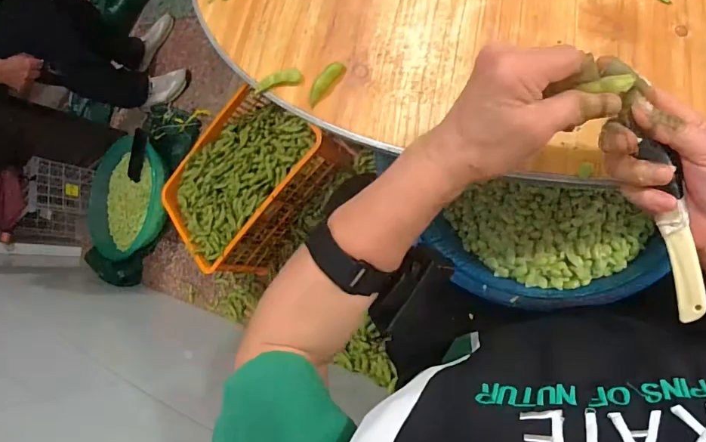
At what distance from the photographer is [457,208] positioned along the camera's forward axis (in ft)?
2.02

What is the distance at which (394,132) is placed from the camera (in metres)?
0.41

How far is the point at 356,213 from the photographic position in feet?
1.01

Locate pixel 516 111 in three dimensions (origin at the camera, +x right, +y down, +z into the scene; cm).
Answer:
(9.0, -6.4, 25.0)

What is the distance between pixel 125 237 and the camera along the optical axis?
1.44m

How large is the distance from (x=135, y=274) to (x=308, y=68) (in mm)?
1337

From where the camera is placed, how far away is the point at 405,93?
406 mm

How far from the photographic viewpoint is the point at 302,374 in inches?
12.27

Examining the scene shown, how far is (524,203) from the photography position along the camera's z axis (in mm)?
533

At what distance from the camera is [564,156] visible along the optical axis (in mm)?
340

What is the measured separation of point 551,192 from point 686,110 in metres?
0.29

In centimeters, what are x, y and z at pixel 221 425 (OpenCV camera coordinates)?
(-9.4, 12.7, 27.7)

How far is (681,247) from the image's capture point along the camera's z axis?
9.81 inches

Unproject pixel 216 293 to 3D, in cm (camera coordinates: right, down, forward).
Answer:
(-43.4, 20.8, 139.6)
